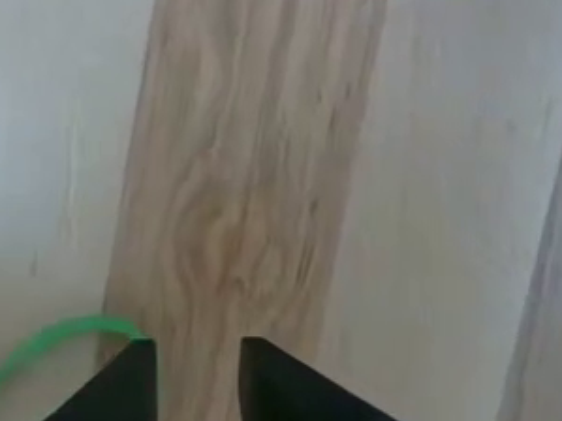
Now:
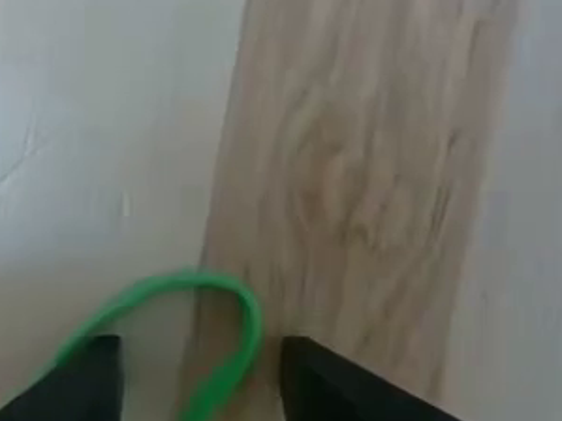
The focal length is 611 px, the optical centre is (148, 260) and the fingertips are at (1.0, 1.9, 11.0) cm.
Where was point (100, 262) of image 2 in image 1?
[18, 309]
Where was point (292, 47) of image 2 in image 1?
[178, 131]
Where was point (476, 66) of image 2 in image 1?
[333, 145]
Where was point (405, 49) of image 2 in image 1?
[273, 131]
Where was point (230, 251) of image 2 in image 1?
[128, 299]
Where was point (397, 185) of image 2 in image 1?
[269, 243]
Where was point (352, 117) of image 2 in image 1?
[230, 187]
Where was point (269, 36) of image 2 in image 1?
[159, 121]
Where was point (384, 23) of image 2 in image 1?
[256, 110]
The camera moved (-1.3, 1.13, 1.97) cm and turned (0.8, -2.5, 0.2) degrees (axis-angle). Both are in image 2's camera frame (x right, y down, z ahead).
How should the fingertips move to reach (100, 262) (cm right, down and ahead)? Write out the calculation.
In image 1: (18, 309)
Lens distortion: small
With the camera's turn undone = (18, 309) rotated by (-0.8, 2.5, -0.2) degrees = (46, 318)
Parallax in y = 318 - 262 = 56 px
Pixels from centre = 318 - 260 = 58 px
Depth = (focal length * move down - pixels from centre * move ahead) / parallax = (611 * 1.13 - 58 * 1.97) / 56 = (690.43 - 114.26) / 56 = 576.17 / 56 = 10.3 cm
Right of the camera = (x - centre x) * depth / focal length = (100 - 148) * 10.3 / 611 = -0.8 cm
Down from the camera = (y - centre y) * depth / focal length = (262 - 260) * 10.3 / 611 = 0.0 cm
From the fingertips = (right, down, depth) - fingertips = (-0.8, 0.0, 10.3) - (1.0, 1.9, 11.0) = (-1.8, -1.9, -0.7) cm
Would closing now pinch that exact spot? no
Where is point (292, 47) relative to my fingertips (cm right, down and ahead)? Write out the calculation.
In image 1: (178, 131)
Lens distortion: small
With the camera's turn undone = (178, 131) rotated by (-0.8, 2.5, -0.2) degrees = (204, 139)
Parallax in y = 139 - 47 = 92 px
Pixels from centre = 139 - 260 = -121 px
Depth = (focal length * move down - pixels from centre * move ahead) / parallax = (611 * 1.13 - (-121) * 1.97) / 92 = (690.43 - (-238.37)) / 92 = 928.8 / 92 = 10.1 cm
Right of the camera = (x - centre x) * depth / focal length = (292 - 148) * 10.1 / 611 = 2.4 cm
Down from the camera = (y - centre y) * depth / focal length = (47 - 260) * 10.1 / 611 = -3.5 cm
From the fingertips = (right, down, depth) - fingertips = (2.4, -3.5, 10.1) - (1.0, 1.9, 11.0) = (1.4, -5.4, -0.9) cm
Would closing now pinch that exact spot? no
